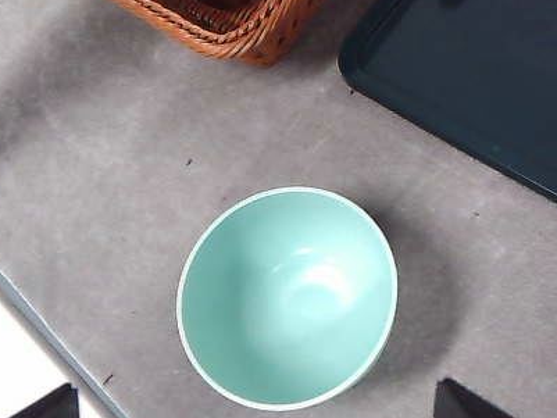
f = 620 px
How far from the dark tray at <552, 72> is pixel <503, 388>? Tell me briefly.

About 18.2 centimetres apart.

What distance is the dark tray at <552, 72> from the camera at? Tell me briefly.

37.3 centimetres or so.

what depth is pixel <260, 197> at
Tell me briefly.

Roughly 34.3 centimetres from the viewpoint.

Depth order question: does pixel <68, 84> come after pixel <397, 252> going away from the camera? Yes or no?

yes

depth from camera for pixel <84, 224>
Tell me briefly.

Estimated at 45.3 centimetres.

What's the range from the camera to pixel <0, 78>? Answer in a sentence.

It's 54.7 centimetres away.

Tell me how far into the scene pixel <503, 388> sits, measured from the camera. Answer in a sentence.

I'd say 31.9 centimetres.

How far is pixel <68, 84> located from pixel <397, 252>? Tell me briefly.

approx 31.0 centimetres

